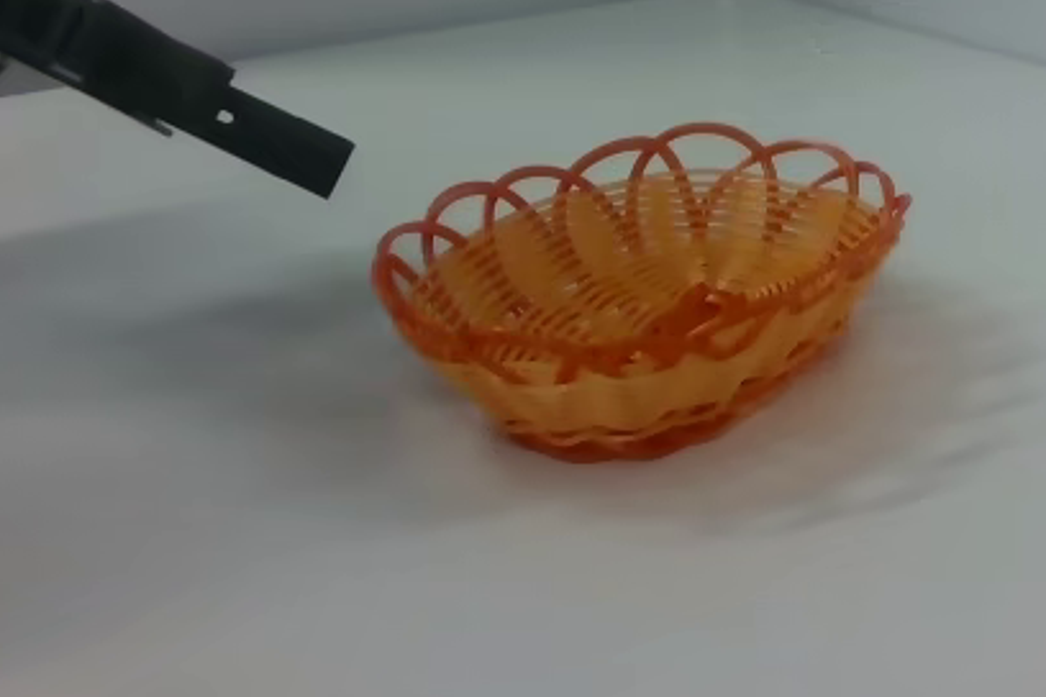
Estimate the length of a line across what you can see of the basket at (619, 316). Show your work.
True span ≈ 14.0 cm
Edge pixels: (429, 358), (903, 224)
Apparent span = √((903 - 429)² + (358 - 224)²) = 493 px
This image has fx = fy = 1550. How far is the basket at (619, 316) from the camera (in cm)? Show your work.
Distance = focal length · true span / apparent span = 1550 · 14.0 / 493 = 44.0 cm
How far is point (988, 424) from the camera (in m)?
0.412
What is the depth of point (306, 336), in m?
0.494
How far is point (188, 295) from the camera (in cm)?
53.4
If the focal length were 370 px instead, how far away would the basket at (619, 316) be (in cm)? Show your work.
Distance = focal length · true span / apparent span = 370 · 14.0 / 493 = 10.5 cm
